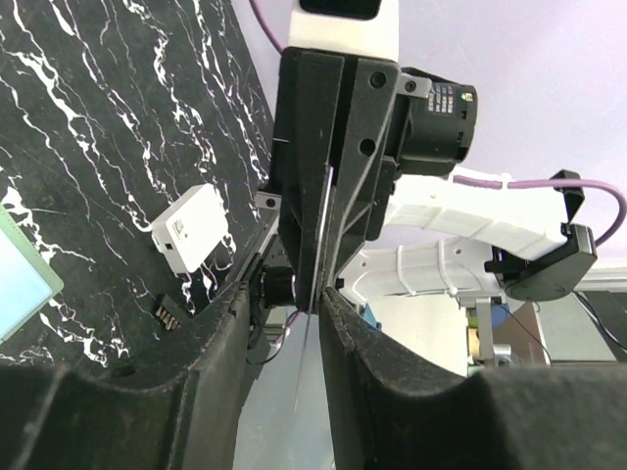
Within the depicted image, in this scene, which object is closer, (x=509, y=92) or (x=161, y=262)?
(x=161, y=262)

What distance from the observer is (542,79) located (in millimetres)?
657

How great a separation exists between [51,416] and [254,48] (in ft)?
2.467

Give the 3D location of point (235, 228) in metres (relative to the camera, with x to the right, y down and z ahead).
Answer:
(-0.113, -0.009, 0.606)

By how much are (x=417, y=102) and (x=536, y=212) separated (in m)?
0.219

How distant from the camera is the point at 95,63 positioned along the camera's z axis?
1.284 feet

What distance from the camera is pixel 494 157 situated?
75.0 centimetres

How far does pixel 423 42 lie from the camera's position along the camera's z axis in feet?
2.164

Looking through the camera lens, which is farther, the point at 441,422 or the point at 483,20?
the point at 483,20

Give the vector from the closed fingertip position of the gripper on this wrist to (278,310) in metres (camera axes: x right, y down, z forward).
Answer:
(-0.047, 0.106, 0.549)

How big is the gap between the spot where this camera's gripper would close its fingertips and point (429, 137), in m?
0.149

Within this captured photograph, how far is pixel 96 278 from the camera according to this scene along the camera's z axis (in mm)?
373

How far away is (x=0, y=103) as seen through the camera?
0.995 ft

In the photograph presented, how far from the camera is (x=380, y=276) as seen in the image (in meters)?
0.549

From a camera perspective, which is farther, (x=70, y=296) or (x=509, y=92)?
(x=509, y=92)

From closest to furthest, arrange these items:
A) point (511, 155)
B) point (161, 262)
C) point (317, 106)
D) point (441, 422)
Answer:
point (441, 422) < point (317, 106) < point (161, 262) < point (511, 155)

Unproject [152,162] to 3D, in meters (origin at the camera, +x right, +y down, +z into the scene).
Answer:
(-0.177, -0.080, 0.454)

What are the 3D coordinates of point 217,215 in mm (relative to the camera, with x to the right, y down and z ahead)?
(-121, -24, 525)

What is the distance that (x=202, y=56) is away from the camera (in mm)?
564

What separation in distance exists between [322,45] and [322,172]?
0.222ft

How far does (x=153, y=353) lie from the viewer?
3.22 inches

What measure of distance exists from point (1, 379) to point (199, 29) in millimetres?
618

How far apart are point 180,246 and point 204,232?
0.158 feet

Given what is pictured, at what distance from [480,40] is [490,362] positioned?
73.3cm

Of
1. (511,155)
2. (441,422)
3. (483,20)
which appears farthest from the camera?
(511,155)

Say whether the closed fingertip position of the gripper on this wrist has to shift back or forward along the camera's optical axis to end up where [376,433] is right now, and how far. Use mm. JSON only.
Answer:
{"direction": "back", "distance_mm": 97}

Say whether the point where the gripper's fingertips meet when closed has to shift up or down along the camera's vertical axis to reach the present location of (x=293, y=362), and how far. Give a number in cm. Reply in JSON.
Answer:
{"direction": "down", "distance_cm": 20.4}
